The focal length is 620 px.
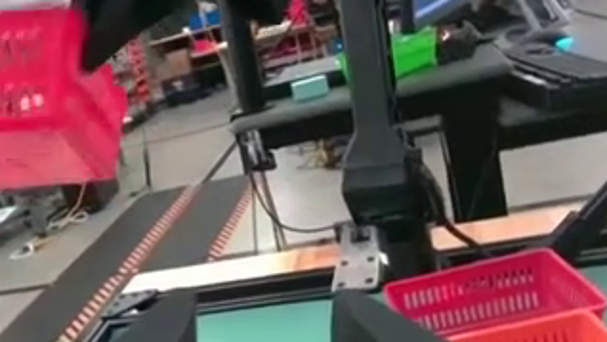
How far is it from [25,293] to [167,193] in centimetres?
129.1

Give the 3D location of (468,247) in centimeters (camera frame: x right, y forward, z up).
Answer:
(18.0, 71.9, -8.6)

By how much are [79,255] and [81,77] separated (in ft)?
10.911

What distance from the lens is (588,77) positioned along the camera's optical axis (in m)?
0.960

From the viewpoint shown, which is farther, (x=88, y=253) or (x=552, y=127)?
(x=88, y=253)

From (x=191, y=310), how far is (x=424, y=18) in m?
0.904

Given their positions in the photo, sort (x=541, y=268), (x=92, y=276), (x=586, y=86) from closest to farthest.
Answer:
(x=541, y=268) < (x=586, y=86) < (x=92, y=276)

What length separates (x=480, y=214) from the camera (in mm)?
1061

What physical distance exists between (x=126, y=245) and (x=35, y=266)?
562 mm

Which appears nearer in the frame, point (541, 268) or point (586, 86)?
point (541, 268)

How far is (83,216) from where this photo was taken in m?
4.072

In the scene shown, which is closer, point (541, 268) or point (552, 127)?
point (541, 268)

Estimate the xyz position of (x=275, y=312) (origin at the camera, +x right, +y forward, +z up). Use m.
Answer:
(-0.033, 0.687, -0.158)

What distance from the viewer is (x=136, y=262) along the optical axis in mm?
3079

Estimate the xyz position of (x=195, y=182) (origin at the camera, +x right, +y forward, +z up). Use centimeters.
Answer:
(-74.3, 415.6, -7.8)

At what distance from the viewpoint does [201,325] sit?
692 mm

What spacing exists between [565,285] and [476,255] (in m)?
0.160

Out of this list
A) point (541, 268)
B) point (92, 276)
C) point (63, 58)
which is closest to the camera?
point (63, 58)

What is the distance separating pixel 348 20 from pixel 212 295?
1.164 feet

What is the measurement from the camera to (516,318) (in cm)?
58.2

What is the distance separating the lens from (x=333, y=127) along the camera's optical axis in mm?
1061

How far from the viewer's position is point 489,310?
1.936 ft

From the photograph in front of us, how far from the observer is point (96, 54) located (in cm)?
32.5
